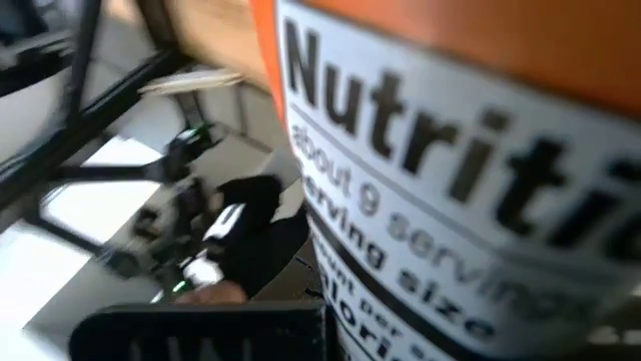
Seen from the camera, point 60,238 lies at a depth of 26.3 inches.
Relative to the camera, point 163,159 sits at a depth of 29.4 inches.
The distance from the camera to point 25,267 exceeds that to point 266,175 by 80.0 inches.
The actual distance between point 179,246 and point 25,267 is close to 131.5 inches.
